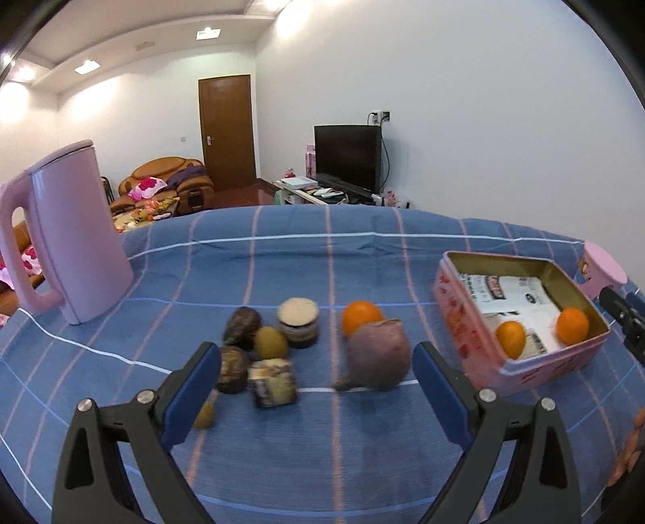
- deeper object, the spot at (496,381) vs the spot at (184,187): the spot at (184,187)
- nearer item, the spot at (443,93) vs the spot at (293,221): the spot at (293,221)
- distance camera to the spot at (142,144): 277cm
- est. distance the spot at (293,221) to the spot at (142,144): 416cm
- measured depth of the spot at (331,473): 11cm
- the spot at (496,381) → the spot at (331,473) length: 13cm
- est. distance the spot at (443,93) to the spot at (257,188): 347cm
